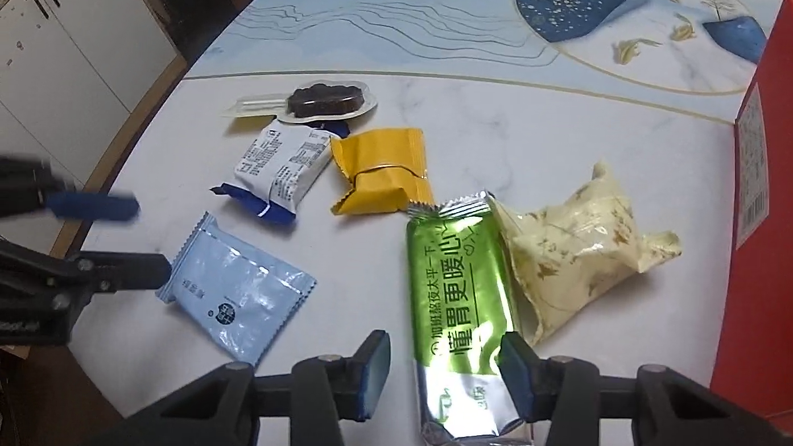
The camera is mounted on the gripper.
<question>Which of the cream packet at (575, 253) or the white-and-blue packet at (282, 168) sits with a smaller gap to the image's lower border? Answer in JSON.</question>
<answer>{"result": "the cream packet"}</answer>
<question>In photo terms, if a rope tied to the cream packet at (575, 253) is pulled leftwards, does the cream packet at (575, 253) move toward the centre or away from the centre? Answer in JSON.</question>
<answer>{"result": "toward the centre"}</answer>
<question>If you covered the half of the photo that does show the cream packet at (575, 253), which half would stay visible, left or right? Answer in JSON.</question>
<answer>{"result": "left"}</answer>
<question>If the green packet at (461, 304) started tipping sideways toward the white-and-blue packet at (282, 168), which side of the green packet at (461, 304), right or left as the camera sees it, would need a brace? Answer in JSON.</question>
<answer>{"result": "left"}</answer>
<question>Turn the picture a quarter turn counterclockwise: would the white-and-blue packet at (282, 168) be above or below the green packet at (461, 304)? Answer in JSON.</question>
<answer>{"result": "below"}</answer>
